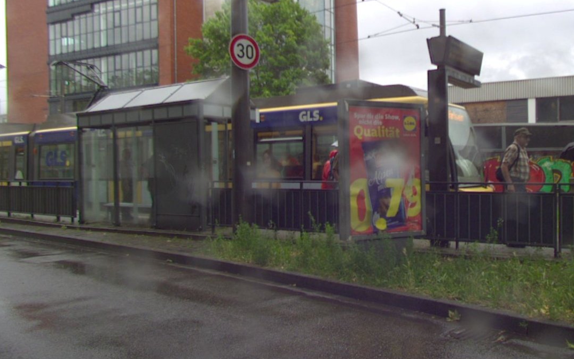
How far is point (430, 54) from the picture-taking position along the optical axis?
7.89 meters

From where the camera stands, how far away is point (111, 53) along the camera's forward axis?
1665 inches

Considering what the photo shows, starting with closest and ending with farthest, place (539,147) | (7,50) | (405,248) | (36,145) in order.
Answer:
(405,248), (539,147), (36,145), (7,50)

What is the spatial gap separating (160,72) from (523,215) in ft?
117

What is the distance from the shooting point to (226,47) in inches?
361

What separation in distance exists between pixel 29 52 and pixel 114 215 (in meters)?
41.0

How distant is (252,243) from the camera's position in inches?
321

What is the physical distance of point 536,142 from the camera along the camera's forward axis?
15895 mm

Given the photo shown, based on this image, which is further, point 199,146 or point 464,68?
point 199,146

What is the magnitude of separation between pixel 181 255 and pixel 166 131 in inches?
123

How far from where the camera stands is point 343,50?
709 centimetres

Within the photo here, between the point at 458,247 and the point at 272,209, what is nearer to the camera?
the point at 458,247

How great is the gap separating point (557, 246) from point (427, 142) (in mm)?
2245

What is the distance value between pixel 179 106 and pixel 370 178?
5.29 m

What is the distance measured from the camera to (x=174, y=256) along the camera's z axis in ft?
30.6

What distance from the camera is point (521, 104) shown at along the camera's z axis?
71.9 feet

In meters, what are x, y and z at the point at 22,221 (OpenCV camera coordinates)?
(-6.90, 1.08, 15.18)

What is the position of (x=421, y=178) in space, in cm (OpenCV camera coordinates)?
(191, -2, 743)

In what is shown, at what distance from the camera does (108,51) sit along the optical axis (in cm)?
4261

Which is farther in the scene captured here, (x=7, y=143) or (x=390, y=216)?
(x=7, y=143)

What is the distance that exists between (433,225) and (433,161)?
93 cm

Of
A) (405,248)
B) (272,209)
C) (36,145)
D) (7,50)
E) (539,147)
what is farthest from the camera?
(7,50)

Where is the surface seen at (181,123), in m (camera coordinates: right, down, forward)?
(-2.29, -1.23, 12.21)
